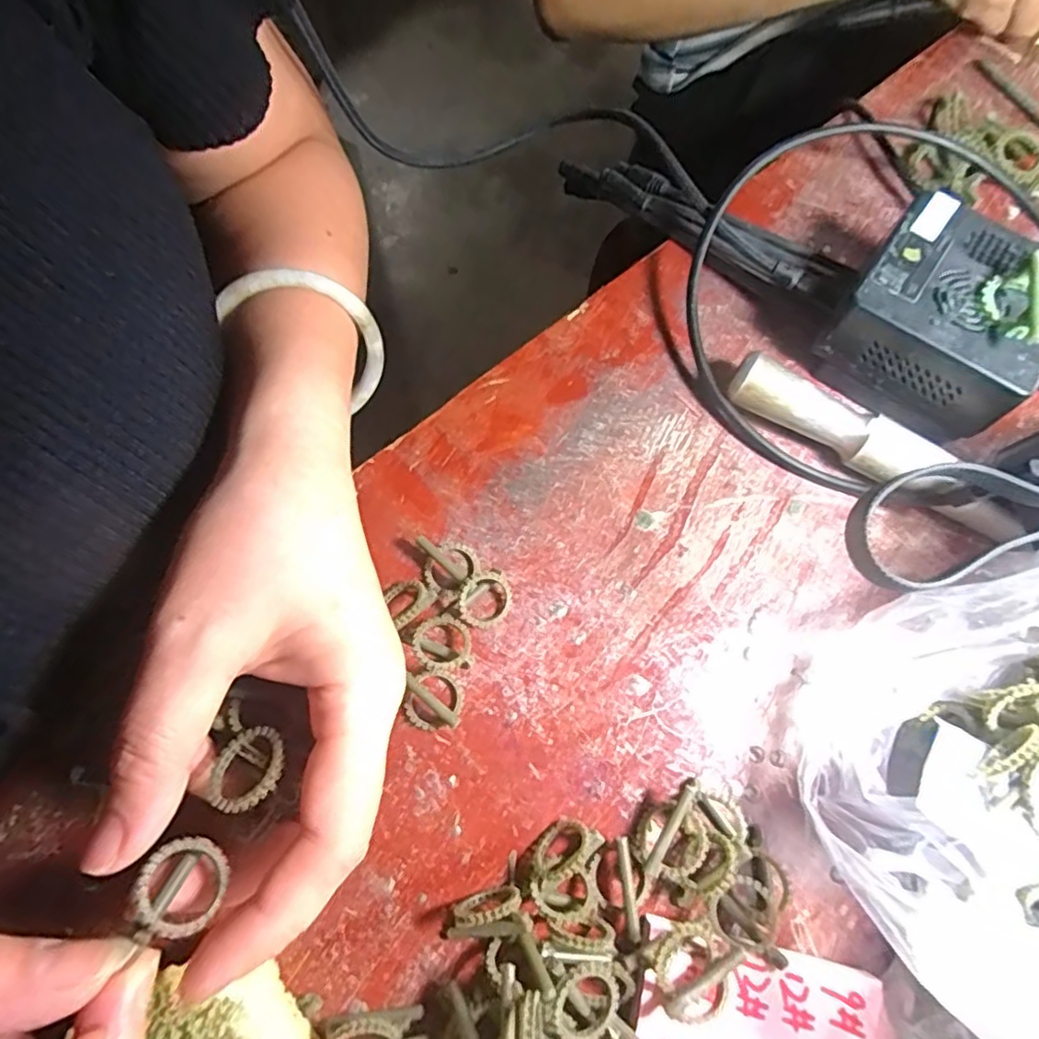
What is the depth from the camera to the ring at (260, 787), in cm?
17.5
